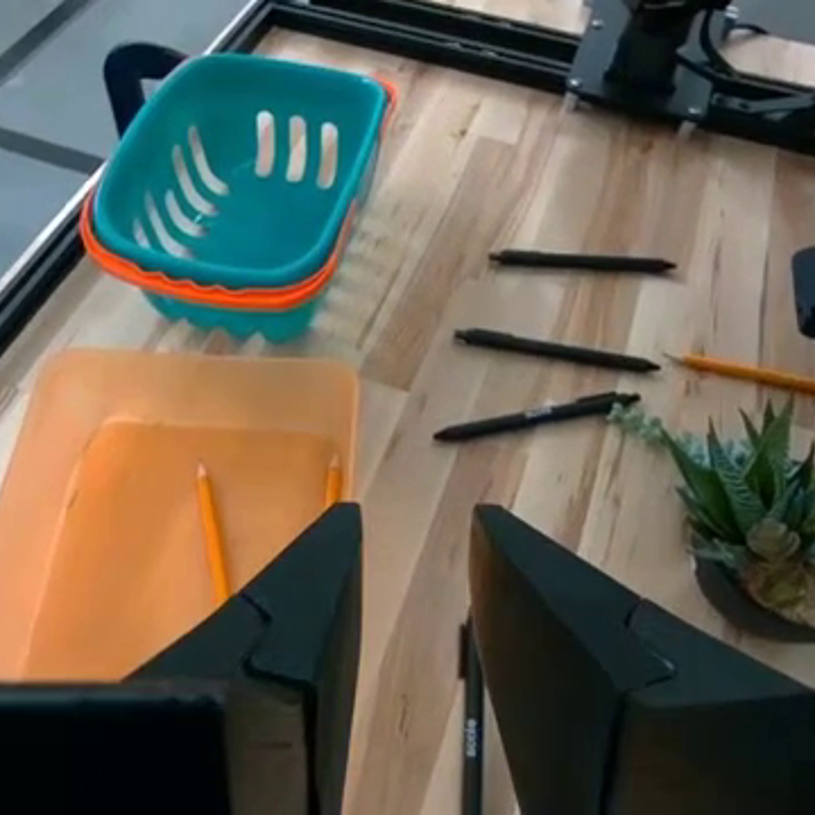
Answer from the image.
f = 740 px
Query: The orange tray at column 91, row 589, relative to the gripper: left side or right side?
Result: I'd say left.
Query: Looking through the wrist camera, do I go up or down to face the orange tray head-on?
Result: The gripper should go down.
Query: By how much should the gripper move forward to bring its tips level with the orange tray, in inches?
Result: Looks like 10.3 in.
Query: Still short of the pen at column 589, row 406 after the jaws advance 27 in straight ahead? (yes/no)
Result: no
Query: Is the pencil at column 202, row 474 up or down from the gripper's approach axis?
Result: Go down.
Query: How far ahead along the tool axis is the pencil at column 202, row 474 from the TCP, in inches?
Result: Looks like 12.6 in.
